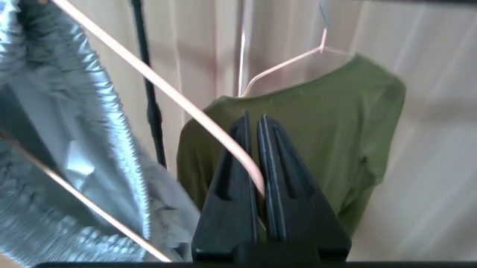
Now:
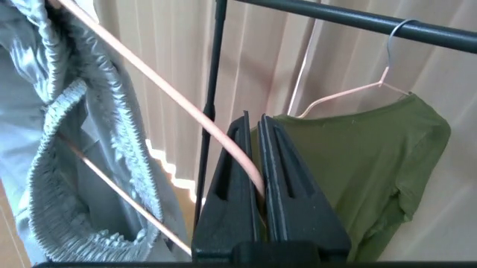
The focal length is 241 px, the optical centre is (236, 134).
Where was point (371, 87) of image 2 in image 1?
[313, 53]
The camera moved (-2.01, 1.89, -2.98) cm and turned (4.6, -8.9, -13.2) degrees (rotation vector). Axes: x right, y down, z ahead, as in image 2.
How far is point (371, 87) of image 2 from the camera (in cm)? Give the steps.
In image 1: (313, 53)
Lens distortion: small
Without the rotation = (313, 53) rotated by (-4.6, 8.9, 13.2) degrees = (370, 94)
Disparity in y = 94 − 87 = 7 px, too small to triangulate
Depth by eye ≈ 56.1 cm
